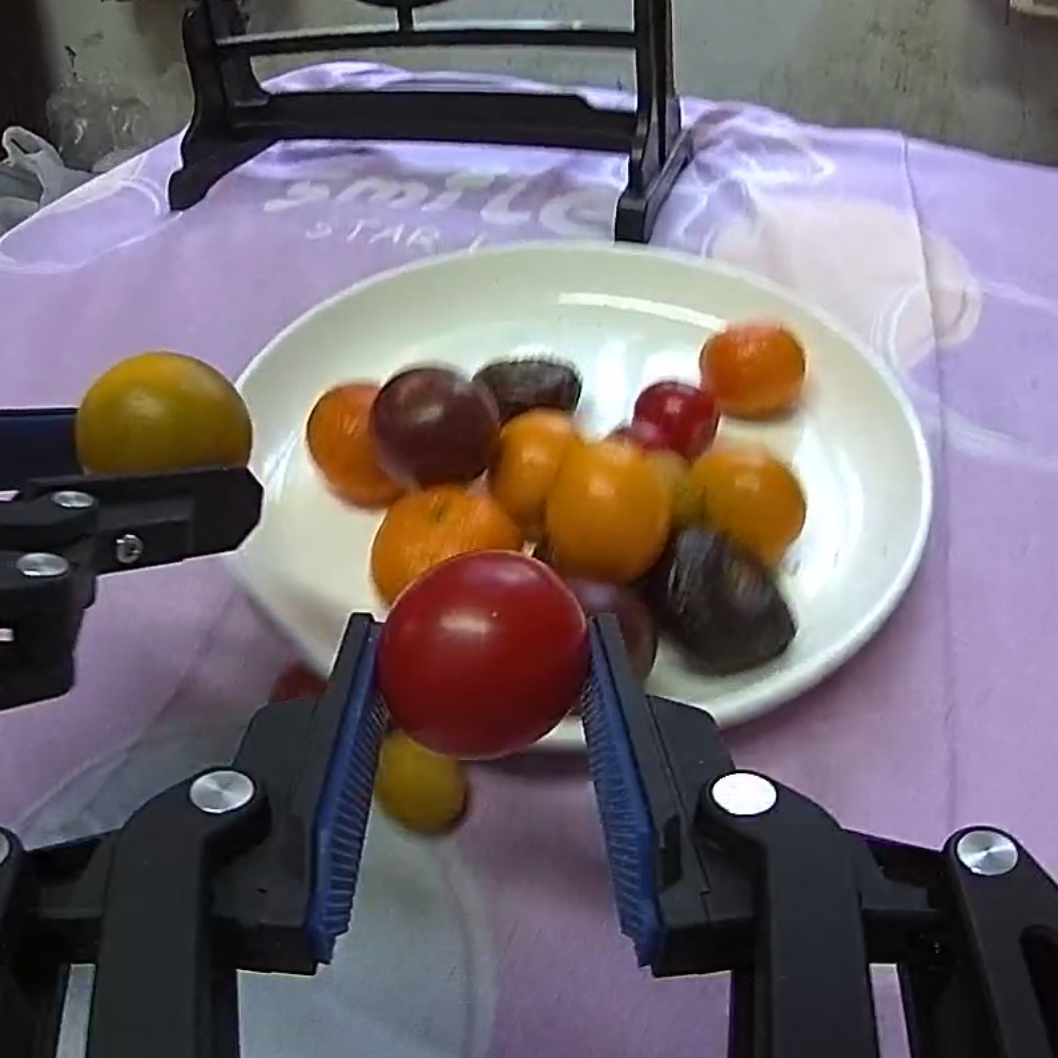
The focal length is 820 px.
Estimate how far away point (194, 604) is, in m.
0.267
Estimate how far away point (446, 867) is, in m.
0.192
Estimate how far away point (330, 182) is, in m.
0.546
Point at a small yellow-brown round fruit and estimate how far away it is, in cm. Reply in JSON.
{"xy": [159, 410], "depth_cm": 15.8}
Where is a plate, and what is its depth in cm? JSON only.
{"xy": [631, 314], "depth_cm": 36.1}
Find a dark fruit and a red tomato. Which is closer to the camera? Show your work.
Dark fruit: at (431, 422), depth ≈ 24.2 cm
Red tomato: at (483, 656), depth ≈ 10.2 cm
Comparison: 10.2 < 24.2
Closer: red tomato
